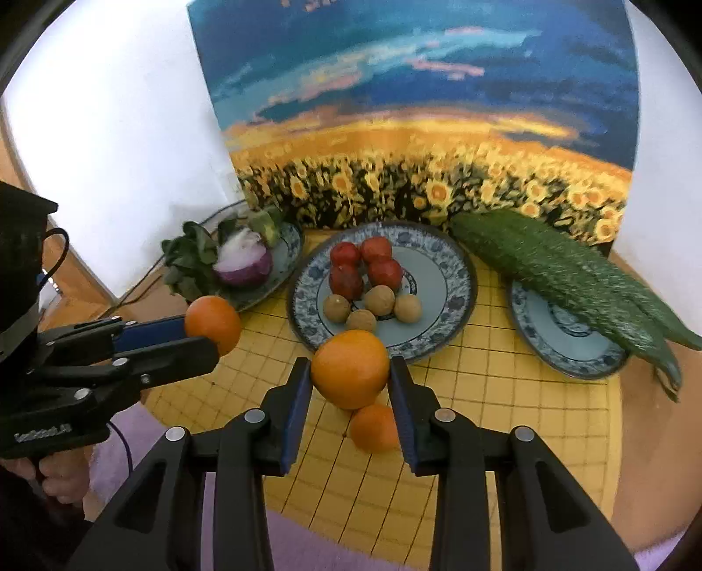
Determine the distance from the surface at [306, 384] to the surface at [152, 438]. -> Around 24.0 centimetres.
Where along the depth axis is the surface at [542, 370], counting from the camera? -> Around 16.9 centimetres.
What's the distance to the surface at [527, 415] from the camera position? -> Around 15.2 centimetres.
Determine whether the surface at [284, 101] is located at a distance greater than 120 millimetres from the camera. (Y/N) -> Y.
